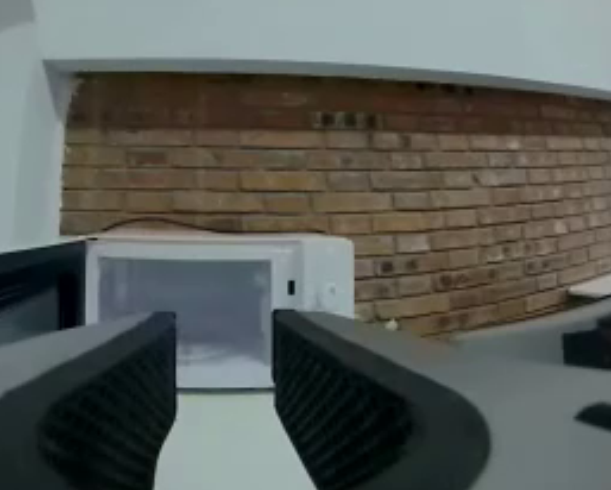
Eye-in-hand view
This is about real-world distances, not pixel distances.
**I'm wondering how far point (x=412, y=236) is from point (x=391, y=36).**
22.0 inches

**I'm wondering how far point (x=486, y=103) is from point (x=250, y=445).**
46.8 inches

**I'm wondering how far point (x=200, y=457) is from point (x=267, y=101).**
32.5 inches

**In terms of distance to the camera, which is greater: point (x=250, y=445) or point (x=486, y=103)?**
point (x=486, y=103)

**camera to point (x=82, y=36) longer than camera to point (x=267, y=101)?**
no

